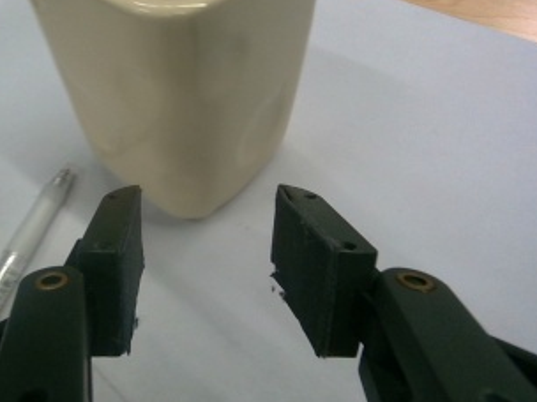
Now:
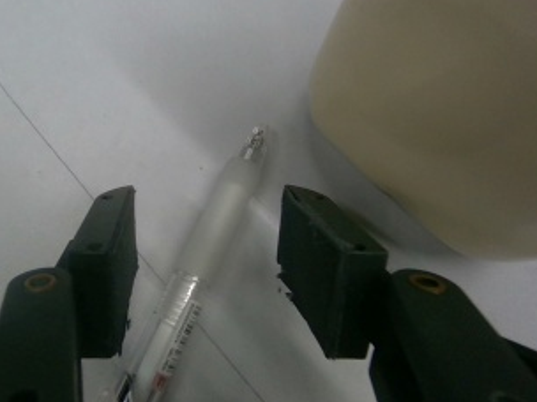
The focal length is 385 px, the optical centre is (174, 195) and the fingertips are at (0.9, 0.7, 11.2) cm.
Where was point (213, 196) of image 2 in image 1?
[35, 209]
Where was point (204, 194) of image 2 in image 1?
[30, 210]
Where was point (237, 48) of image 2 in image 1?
[62, 123]
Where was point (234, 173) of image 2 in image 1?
[47, 193]
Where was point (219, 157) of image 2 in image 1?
[41, 186]
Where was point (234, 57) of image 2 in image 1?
[59, 128]
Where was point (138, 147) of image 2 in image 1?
out of view
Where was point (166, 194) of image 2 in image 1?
[10, 215]
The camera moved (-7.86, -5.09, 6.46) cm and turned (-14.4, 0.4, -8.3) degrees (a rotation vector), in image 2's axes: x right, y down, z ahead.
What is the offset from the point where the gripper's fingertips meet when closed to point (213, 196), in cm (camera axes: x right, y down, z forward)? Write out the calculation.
Same point in image 1: (35, 209)
Lens distortion: small
Corrected for the turn = (35, 209) rotated by (14.4, -0.4, 8.3) degrees = (34, 90)
Disparity in x = 34 - 213 = -179 px
Pixels from centre = 34 - 174 = -140 px
Depth = (focal length * move right - pixels from centre * move ahead) / disparity = (385 * (-7.86) - (-140) * 6.46) / (-179) = (-3026.1 - (-904.4)) / (-179) = -2121.7 / (-179) = 11.9 cm
Right of the camera = (x - centre x) * depth / focal length = (213 - 174) * 11.9 / 385 = 1.2 cm
Down from the camera = (y - centre y) * depth / focal length = (196 - 195) * 11.9 / 385 = 0.0 cm
Offset = (right, down, depth) - fingertips = (1.2, 0.0, 11.9) - (0.9, 0.7, 11.2) = (0.3, -0.7, 0.7) cm
Would the fingertips close on that exact spot? maybe
